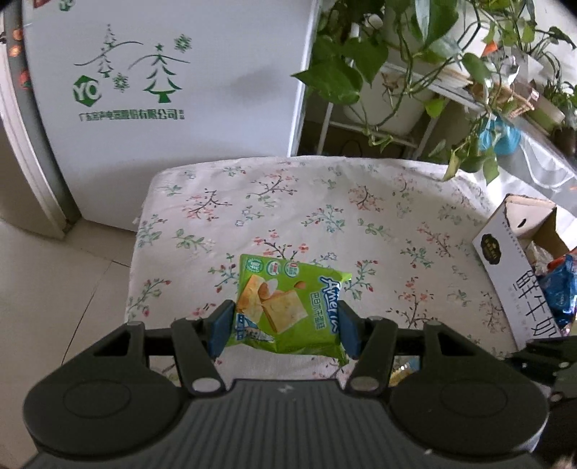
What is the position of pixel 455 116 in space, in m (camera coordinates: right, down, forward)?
(0.338, -0.249, 0.413)

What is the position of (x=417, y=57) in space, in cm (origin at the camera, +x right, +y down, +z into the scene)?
(18.1, -25.5, 27.1)

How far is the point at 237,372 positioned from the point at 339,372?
0.252 ft

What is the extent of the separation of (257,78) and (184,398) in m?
0.322

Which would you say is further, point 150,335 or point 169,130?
point 169,130

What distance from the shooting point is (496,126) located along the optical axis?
35.5 centimetres

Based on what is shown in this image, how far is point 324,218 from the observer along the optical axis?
29.7 centimetres

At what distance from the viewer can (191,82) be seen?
0.935 feet

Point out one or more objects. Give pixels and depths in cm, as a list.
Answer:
- green snack packet (289,310): 14.2 cm
- white cabinet (162,90): 29.4 cm
- desk (324,216): 29.9 cm
- white cardboard box (512,274): 22.4 cm

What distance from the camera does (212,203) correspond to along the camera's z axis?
11.62 inches

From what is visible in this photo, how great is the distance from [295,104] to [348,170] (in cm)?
12.7

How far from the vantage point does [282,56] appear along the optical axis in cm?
25.3

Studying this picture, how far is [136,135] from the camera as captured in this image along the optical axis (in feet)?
1.165

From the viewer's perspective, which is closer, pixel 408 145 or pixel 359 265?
pixel 359 265

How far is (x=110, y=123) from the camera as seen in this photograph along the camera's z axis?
1.107 feet

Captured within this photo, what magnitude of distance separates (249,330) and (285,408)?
0.087m

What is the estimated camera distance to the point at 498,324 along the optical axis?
224mm

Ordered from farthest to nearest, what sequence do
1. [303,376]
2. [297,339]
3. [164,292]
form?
[164,292] → [303,376] → [297,339]
